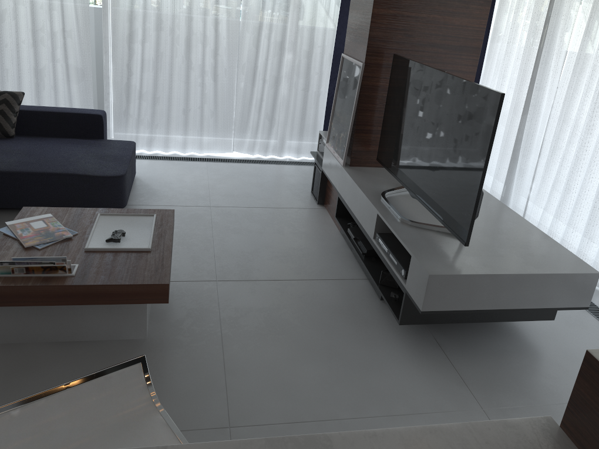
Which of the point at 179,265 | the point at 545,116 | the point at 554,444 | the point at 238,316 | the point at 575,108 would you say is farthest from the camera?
the point at 545,116

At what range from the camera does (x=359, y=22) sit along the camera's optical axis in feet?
11.0

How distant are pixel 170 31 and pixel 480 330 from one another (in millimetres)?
3524

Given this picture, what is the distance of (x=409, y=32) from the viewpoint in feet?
10.5

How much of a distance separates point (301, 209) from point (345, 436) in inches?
119

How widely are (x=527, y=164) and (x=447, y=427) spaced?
133 inches

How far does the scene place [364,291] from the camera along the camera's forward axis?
3.06 metres

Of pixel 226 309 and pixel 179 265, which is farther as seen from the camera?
pixel 179 265

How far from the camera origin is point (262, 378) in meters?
2.33

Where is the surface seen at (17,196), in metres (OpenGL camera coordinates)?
(-1.87, 0.18, -3.44)

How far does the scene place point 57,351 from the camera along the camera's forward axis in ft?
7.68

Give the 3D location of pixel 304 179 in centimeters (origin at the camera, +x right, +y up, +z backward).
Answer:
(5, 40, -468)

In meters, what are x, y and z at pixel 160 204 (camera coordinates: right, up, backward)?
(-1.04, 0.15, -3.86)

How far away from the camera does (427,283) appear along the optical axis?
2.29 meters

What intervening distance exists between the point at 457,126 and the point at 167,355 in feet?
5.59

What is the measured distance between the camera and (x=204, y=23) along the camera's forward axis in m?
4.49

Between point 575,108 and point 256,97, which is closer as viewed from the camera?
point 575,108

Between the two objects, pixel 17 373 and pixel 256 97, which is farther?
pixel 256 97

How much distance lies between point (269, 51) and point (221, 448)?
4217mm

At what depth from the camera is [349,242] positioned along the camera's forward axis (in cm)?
335

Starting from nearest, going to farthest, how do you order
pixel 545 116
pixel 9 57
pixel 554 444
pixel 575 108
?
pixel 554 444
pixel 575 108
pixel 545 116
pixel 9 57

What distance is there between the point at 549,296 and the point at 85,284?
2085 mm

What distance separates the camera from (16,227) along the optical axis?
8.45ft
